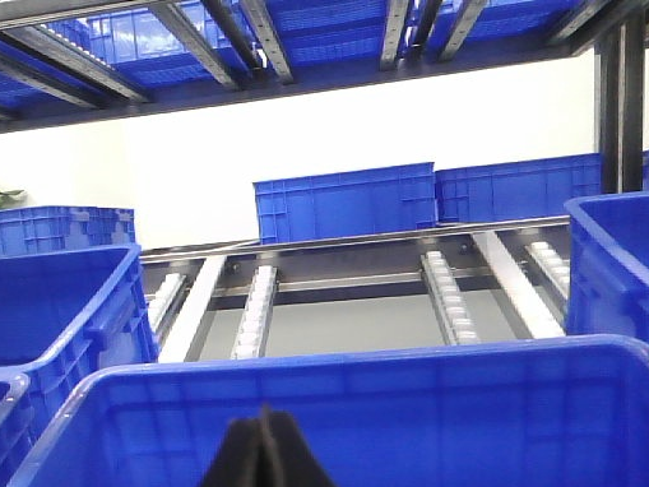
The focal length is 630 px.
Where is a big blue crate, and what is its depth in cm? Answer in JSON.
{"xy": [378, 200], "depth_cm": 151.6}
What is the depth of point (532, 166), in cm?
181.3
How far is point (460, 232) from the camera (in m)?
1.139
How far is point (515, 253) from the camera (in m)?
1.095
